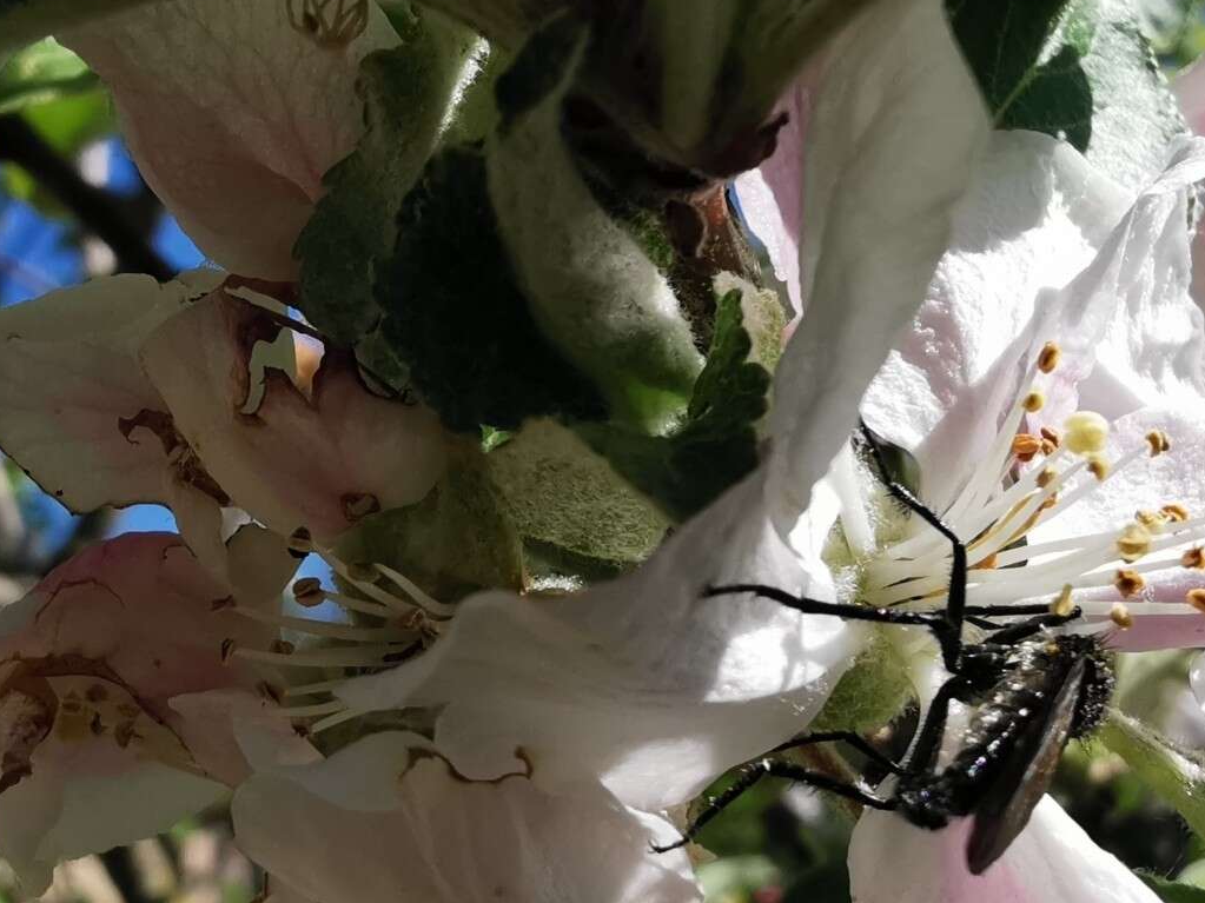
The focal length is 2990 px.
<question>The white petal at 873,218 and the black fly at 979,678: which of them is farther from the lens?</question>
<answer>the black fly</answer>
